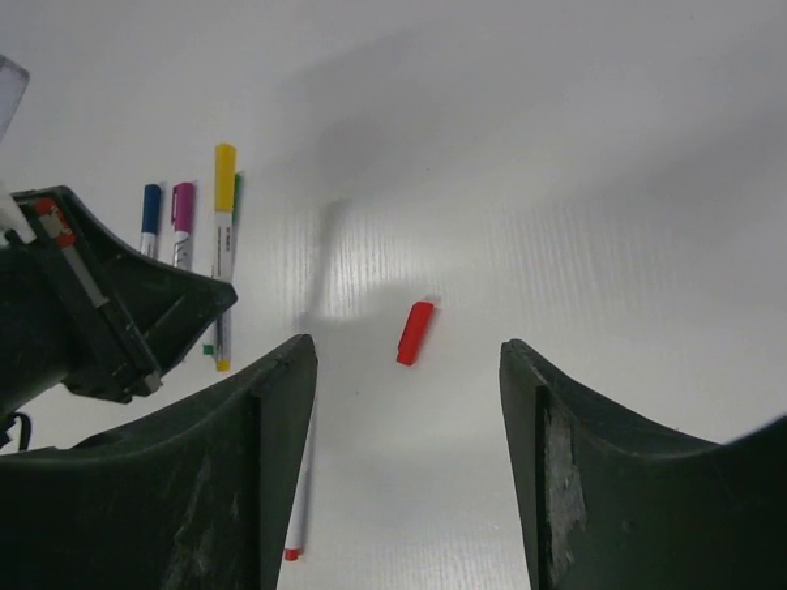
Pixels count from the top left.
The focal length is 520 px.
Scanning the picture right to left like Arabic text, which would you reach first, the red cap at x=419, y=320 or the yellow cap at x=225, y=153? The red cap.
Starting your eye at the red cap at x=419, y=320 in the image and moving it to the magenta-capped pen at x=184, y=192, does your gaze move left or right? Left.
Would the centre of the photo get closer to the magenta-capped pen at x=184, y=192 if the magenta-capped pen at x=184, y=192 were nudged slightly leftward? No.
